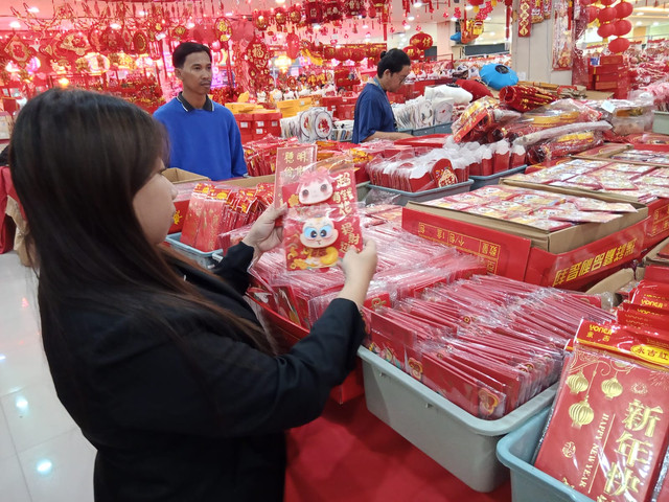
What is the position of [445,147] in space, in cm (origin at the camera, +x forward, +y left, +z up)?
(281, -66, 61)

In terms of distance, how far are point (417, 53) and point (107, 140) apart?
1299cm

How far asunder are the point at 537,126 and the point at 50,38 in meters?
11.1

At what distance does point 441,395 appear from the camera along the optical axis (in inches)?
35.4

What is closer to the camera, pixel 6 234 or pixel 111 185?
pixel 111 185

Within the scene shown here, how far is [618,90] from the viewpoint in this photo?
517 cm

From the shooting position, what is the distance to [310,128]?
4852 mm

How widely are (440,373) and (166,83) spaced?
1639 centimetres

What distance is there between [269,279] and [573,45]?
5.93 metres

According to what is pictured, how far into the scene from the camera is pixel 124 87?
13227 mm

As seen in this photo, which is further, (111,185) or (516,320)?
(516,320)

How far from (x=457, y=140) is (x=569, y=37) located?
13.4 feet

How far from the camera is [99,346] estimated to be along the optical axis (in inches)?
28.0

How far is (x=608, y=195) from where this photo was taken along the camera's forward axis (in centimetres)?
172

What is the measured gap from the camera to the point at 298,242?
4.21ft

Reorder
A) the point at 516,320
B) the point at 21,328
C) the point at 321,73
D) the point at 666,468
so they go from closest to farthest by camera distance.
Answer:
the point at 666,468 < the point at 516,320 < the point at 21,328 < the point at 321,73

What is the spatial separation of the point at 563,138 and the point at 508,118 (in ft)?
1.23

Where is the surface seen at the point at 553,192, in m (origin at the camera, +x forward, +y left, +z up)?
(1.83, -0.85, 0.22)

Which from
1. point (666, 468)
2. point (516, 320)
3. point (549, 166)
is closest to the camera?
point (666, 468)

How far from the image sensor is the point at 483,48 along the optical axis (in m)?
20.5

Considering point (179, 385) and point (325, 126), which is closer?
point (179, 385)

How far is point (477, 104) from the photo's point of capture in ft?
9.12

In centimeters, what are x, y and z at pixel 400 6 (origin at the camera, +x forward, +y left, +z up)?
(1638, -230, 846)
